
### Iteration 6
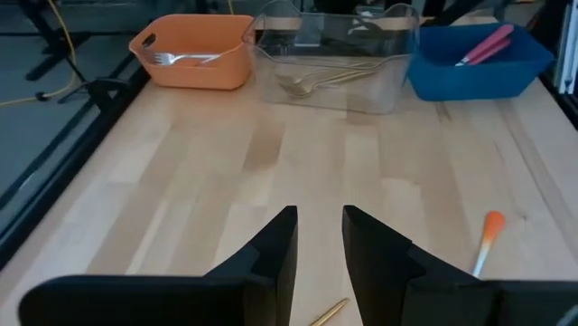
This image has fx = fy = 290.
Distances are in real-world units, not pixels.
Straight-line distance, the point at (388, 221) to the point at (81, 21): 146 inches.
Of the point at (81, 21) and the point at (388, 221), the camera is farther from the point at (81, 21).

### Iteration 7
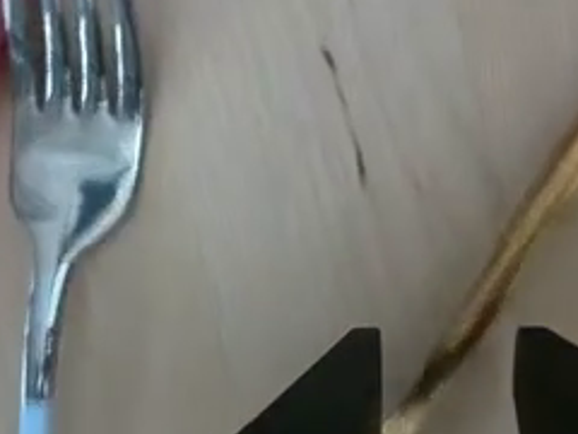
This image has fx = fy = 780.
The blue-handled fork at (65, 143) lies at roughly 5 inches from the camera.
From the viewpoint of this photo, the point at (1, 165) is 5 inches away.
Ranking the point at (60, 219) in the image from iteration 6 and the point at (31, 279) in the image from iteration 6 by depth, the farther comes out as the point at (60, 219) in the image from iteration 6.

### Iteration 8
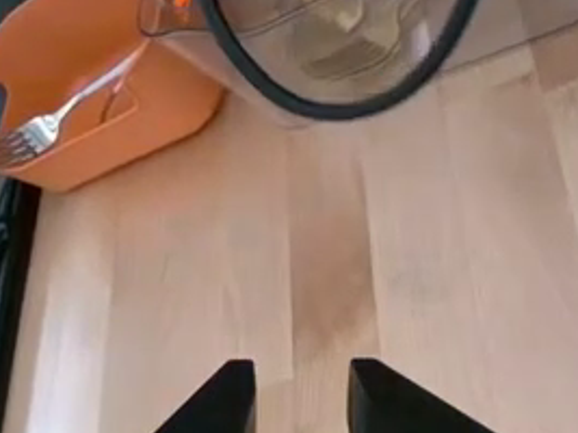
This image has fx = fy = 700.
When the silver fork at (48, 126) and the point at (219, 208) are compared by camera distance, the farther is the silver fork at (48, 126).
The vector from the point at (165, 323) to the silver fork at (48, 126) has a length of 8 inches.
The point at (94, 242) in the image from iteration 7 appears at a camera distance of 5 inches.

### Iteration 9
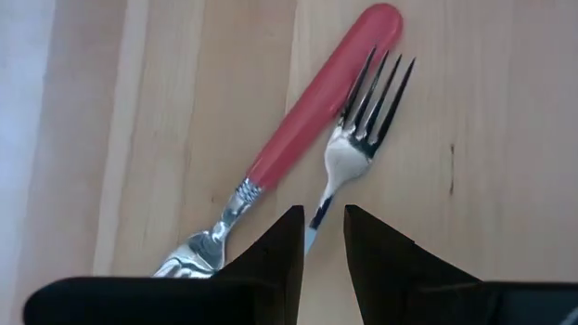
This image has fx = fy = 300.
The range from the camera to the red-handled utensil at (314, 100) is 5 inches.
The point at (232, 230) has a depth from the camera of 6 inches.
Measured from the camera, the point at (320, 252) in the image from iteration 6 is 13 inches away.
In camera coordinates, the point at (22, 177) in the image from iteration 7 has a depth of 5 inches.
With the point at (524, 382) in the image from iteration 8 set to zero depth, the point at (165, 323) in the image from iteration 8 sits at 5 inches.
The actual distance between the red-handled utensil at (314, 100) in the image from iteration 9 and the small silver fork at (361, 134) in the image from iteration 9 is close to 1 inch.
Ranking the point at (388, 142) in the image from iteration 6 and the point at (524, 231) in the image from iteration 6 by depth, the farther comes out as the point at (388, 142) in the image from iteration 6.
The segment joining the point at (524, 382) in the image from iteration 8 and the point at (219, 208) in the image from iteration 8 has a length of 8 inches.
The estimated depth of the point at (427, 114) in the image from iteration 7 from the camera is 5 inches.
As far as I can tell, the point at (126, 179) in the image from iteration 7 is 5 inches from the camera.
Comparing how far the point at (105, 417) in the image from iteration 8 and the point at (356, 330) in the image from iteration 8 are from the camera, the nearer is the point at (356, 330) in the image from iteration 8.
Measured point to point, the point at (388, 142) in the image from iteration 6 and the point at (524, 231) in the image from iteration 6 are 7 inches apart.
